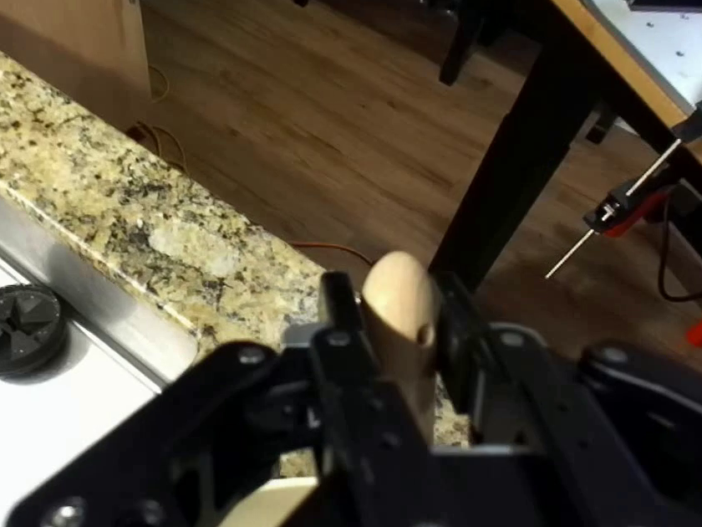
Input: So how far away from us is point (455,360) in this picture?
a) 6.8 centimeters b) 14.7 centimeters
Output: b
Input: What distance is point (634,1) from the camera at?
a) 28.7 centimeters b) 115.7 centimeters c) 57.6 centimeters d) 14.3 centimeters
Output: c
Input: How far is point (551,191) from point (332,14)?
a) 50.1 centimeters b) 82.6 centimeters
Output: b
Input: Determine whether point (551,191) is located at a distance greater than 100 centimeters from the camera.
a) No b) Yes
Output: b
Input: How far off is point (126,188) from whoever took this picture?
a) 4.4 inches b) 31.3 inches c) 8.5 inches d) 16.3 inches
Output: d
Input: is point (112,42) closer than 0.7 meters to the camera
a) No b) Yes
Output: a
